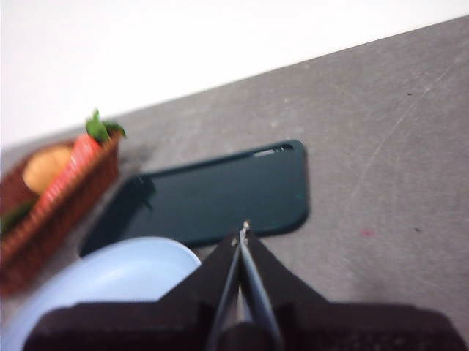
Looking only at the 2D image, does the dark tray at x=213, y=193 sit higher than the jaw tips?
yes
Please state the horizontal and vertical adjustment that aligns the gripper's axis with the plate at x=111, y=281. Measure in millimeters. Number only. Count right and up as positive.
-130, -147
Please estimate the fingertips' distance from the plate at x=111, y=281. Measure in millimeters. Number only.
257
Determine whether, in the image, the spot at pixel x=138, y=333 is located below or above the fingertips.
below
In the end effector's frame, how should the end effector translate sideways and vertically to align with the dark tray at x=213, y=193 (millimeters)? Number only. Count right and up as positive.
-33, -93
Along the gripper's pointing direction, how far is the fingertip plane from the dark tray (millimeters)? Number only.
257
